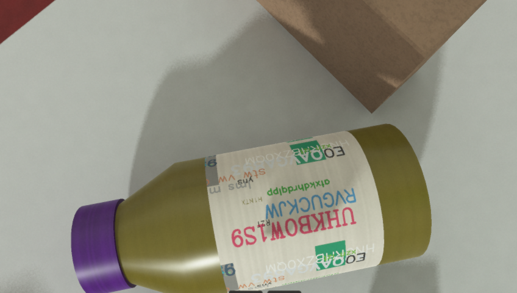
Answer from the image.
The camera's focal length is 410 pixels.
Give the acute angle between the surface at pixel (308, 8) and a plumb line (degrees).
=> 0
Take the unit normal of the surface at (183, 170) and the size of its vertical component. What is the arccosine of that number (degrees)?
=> 51
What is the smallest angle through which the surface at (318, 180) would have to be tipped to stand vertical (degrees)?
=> 77
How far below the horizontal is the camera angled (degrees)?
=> 77
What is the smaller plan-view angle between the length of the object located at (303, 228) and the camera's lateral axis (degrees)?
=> 11
